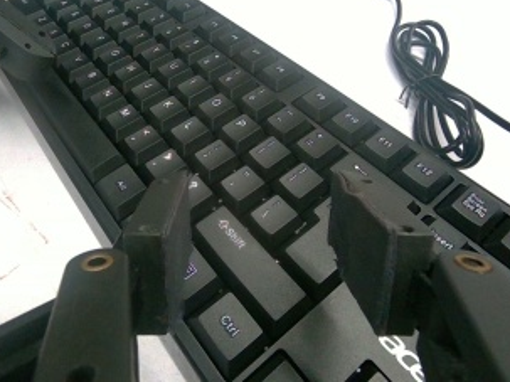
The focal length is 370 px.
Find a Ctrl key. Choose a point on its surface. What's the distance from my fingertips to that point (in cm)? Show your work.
Where the fingertips would meet: pixel (257, 200), depth ≈ 11.2 cm
Ctrl key: pixel (224, 327), depth ≈ 11.6 cm
Forward = object depth - fingertip depth = 11.6 - 11.2 = 0.4 cm
Right of the fingertips ≈ -1.0 cm
Down from the fingertips ≈ 4.1 cm
Distance = √(forward² + right² + down²) = √(0.4² + (-1.0)² + 4.1²) = 4.2 cm
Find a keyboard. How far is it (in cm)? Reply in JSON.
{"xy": [170, 95], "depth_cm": 18.9}
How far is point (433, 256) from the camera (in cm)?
6.9
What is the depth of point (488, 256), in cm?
12.8
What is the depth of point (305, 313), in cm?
12.2
